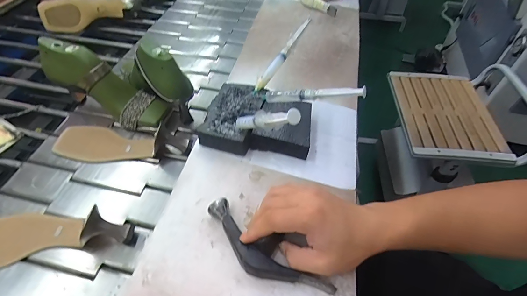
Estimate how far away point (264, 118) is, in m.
0.357
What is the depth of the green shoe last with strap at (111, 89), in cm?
52.6
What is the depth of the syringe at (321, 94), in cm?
43.1
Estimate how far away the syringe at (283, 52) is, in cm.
49.6
